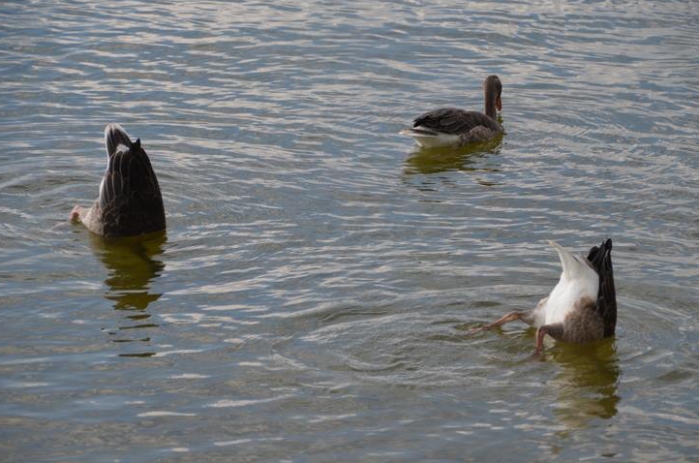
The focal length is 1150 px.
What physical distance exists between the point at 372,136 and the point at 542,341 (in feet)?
20.5

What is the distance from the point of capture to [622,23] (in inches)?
822

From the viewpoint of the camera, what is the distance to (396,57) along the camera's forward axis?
18762 millimetres

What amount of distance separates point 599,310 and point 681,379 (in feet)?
2.86

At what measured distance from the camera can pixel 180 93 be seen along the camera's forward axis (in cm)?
1659

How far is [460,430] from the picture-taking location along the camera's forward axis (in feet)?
26.2

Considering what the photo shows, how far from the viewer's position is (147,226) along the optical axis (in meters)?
11.9

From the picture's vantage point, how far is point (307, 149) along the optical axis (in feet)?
47.2

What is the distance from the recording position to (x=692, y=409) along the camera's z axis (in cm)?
843

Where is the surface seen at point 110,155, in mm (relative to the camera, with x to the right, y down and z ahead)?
(-2528, -805, 12224)

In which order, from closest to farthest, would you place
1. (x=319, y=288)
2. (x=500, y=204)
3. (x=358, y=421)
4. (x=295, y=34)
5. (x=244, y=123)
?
(x=358, y=421) < (x=319, y=288) < (x=500, y=204) < (x=244, y=123) < (x=295, y=34)

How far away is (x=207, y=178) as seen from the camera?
1336 cm

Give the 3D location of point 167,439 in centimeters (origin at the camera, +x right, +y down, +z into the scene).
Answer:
(-122, 139, 773)

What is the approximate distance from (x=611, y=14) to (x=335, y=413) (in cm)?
1525

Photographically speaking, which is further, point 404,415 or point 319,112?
point 319,112

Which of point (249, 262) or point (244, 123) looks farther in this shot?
point (244, 123)

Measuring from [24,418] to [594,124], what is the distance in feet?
32.7

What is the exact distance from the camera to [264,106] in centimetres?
1611

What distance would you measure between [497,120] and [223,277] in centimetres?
707

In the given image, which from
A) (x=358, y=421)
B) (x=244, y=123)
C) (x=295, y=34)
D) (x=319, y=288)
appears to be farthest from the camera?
(x=295, y=34)

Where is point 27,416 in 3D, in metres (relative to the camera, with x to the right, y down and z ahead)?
(-2.22, 1.28, 7.97)

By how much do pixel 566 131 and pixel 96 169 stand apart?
6237mm

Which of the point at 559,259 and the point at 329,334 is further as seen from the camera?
the point at 559,259
